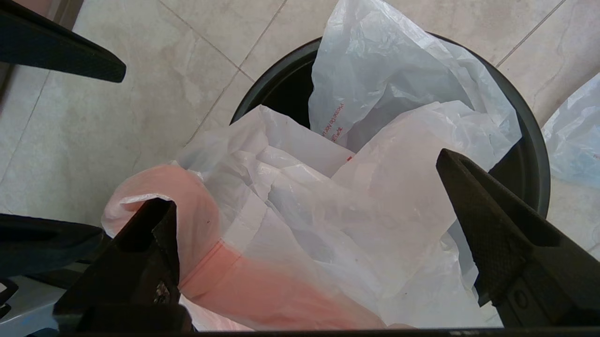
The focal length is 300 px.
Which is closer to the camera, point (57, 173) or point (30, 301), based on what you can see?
point (30, 301)

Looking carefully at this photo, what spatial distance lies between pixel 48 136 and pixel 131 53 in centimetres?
27.0

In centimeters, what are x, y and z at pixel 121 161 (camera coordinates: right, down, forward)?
(-36.1, -1.8, 60.5)

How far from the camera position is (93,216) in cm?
65.0

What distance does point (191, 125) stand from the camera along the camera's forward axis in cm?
55.1

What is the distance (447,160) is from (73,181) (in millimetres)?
755

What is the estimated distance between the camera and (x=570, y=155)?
38.2 centimetres

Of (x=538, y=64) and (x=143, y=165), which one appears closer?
(x=538, y=64)

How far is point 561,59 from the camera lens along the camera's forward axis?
0.381 metres

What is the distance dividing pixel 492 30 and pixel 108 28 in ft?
2.073

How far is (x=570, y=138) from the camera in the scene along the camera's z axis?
1.224ft

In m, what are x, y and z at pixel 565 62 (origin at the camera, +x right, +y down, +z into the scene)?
(0.338, -0.137, 0.381)

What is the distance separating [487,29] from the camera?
39.6cm

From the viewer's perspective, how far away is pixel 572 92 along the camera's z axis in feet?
1.270

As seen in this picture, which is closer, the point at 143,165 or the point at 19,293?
the point at 19,293

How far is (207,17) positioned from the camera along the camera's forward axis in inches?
19.60

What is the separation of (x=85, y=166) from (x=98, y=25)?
0.281 meters

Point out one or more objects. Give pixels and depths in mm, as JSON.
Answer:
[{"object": "bin", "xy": [534, 140], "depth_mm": 198}]
